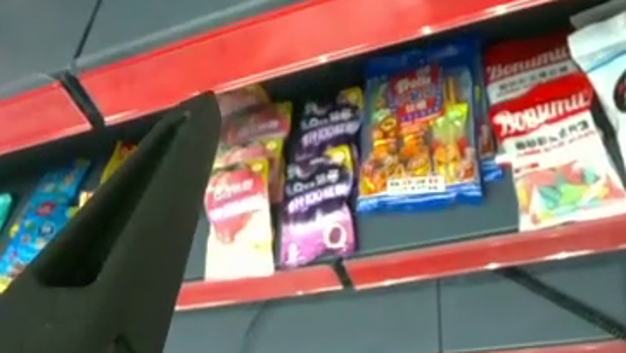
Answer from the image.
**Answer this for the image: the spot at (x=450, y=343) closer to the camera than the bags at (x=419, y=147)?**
no

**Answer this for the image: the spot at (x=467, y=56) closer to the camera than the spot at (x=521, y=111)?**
no

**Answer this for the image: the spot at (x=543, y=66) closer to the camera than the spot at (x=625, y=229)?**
no

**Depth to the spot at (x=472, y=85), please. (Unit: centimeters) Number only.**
72.6

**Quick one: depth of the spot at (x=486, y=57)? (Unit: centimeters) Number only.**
74.9

